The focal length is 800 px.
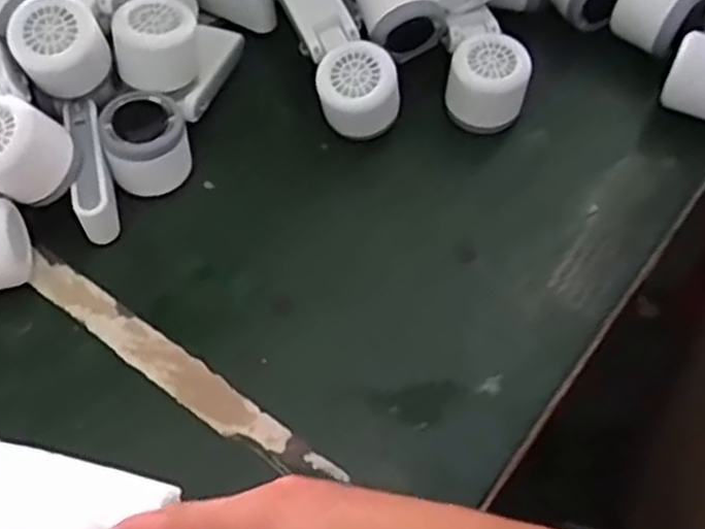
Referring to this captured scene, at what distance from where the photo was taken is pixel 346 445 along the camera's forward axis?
484 mm

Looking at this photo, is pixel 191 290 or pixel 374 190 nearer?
pixel 191 290

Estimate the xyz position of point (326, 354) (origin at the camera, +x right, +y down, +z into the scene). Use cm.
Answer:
(-1.7, 5.8, 51.6)

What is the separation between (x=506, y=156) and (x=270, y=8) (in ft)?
0.742

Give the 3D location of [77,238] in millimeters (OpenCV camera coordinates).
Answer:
(-191, -18, 557)

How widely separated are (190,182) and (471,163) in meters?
0.212

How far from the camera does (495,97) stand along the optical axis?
59.5cm

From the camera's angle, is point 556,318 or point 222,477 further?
point 556,318

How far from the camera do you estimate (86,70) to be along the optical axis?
540 millimetres

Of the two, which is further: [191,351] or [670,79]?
[670,79]

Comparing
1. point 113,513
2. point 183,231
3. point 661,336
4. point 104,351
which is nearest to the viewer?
point 113,513

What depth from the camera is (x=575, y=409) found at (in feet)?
3.559

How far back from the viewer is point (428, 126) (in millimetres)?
617

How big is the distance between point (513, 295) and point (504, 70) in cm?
16.9

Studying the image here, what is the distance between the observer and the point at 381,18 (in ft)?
1.996

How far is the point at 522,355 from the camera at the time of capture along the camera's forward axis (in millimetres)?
519

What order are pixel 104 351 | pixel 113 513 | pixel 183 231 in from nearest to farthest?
pixel 113 513 < pixel 104 351 < pixel 183 231

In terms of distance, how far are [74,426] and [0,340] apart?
0.277ft

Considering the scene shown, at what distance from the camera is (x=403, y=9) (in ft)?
1.953

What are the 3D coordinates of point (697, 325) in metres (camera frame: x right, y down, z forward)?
(0.557, 0.098, 1.304)

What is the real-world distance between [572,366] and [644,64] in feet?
0.948

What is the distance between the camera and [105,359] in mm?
515

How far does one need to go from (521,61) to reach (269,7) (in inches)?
8.25
